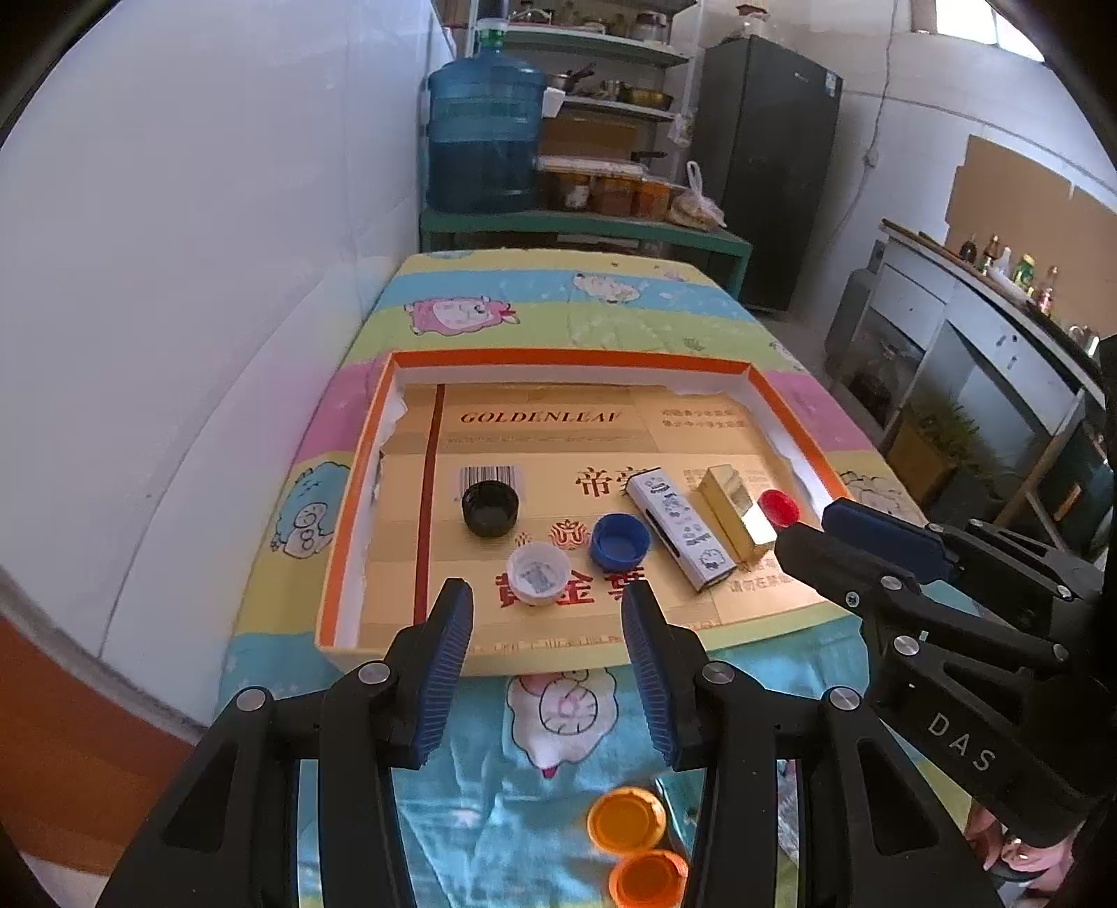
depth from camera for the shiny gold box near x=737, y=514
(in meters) 0.233 m
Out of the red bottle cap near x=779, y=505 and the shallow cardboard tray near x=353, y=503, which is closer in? the shallow cardboard tray
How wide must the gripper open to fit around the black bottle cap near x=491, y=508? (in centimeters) 3.0 cm
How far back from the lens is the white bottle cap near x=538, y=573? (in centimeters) 20.5 cm
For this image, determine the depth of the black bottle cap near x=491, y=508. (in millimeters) 230 mm
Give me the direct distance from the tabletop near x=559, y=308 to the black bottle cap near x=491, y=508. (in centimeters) 31.4 cm
